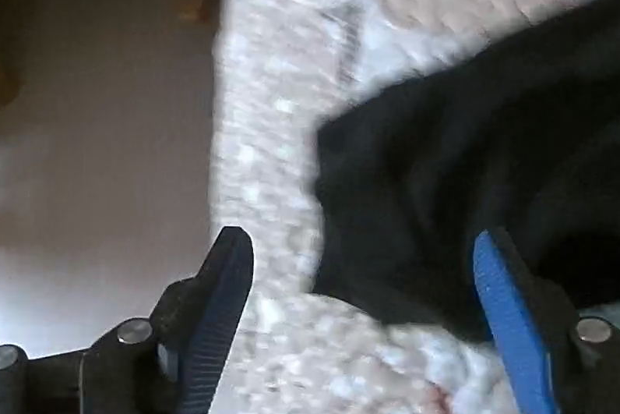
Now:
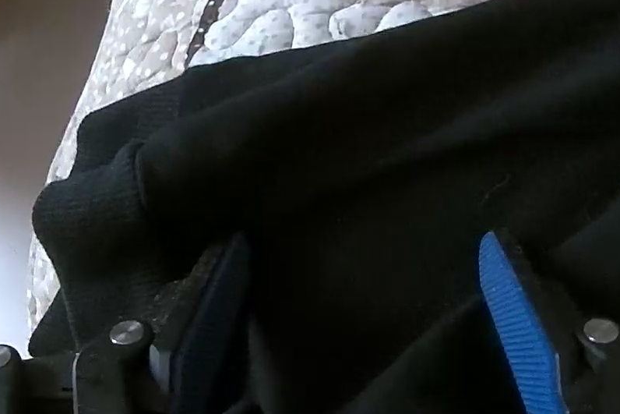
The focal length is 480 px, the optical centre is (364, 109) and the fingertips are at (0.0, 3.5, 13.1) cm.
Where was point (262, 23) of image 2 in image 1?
[388, 57]
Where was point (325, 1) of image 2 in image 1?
[428, 40]
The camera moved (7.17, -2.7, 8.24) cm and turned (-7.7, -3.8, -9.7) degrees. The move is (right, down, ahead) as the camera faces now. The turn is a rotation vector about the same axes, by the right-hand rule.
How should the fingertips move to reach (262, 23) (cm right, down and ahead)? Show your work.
Match in image 1: (388, 57)
Lens distortion: small
Corrected for the turn = (388, 57) rotated by (7.7, 3.8, 9.7) degrees = (435, -2)
Parallax in x = 435 - 262 = 173 px
Pixels from centre = 435 - 364 = 71 px
Depth = (focal length * move right - pixels from centre * move ahead) / parallax = (480 * 7.17 - 71 * 8.24) / 173 = (3441.6 - 585.04) / 173 = 2856.56 / 173 = 16.5 cm
Right of the camera ~ -3.6 cm
Down from the camera ~ -3.1 cm
Offset = (right, down, depth) - fingertips = (-3.6, -3.1, 16.5) - (0.0, 3.5, 13.1) = (-3.6, -6.6, 3.4) cm
Between the fingers? no
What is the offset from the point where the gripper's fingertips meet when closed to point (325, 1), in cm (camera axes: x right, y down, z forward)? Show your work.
Match in image 1: (428, 40)
Lens distortion: small
Corrected for the turn = (428, 40) rotated by (7.7, 3.8, 9.7) degrees = (480, -13)
Parallax in x = 480 - 325 = 155 px
Pixels from centre = 480 - 364 = 116 px
Depth = (focal length * move right - pixels from centre * move ahead) / parallax = (480 * 7.17 - 116 * 8.24) / 155 = (3441.6 - 955.84) / 155 = 2485.76 / 155 = 16.0 cm
Right of the camera = (x - centre x) * depth / focal length = (325 - 364) * 16.0 / 480 = -1.3 cm
Down from the camera = (y - centre y) * depth / focal length = (1 - 109) * 16.0 / 480 = -3.6 cm
Offset = (right, down, depth) - fingertips = (-1.3, -3.6, 16.0) - (0.0, 3.5, 13.1) = (-1.3, -7.1, 2.9) cm
Between the fingers? no
